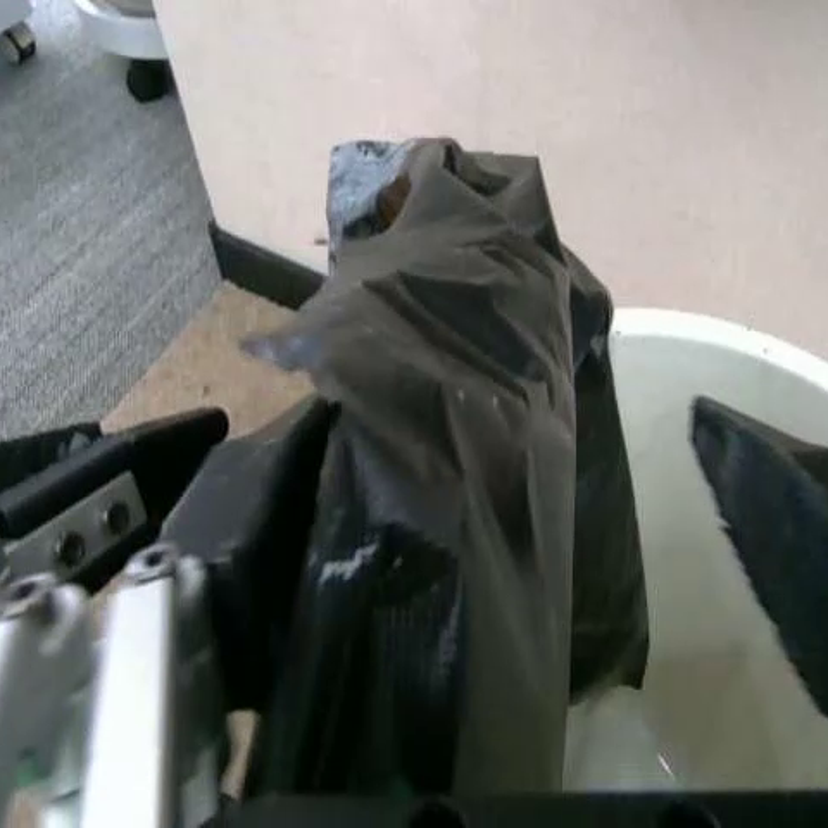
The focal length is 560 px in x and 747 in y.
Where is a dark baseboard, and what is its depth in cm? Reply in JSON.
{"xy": [254, 268], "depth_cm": 64.8}
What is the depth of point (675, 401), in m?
0.265
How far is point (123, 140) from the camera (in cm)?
86.5
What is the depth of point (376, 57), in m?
0.430
